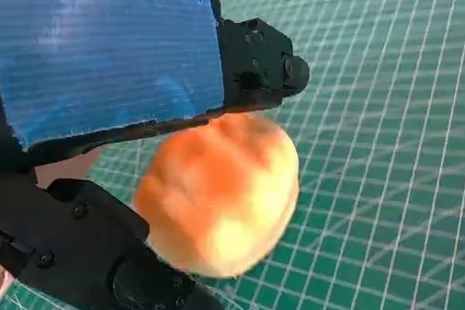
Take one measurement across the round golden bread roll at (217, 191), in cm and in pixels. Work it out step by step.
Actual size: about 6.4 cm
Edge pixels: (152, 158), (286, 226)
Size in pixels = sqrt((286 - 152)^2 + (226 - 158)^2) = 150 px
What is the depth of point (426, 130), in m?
0.164
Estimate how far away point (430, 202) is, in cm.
14.5
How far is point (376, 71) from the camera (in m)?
0.197
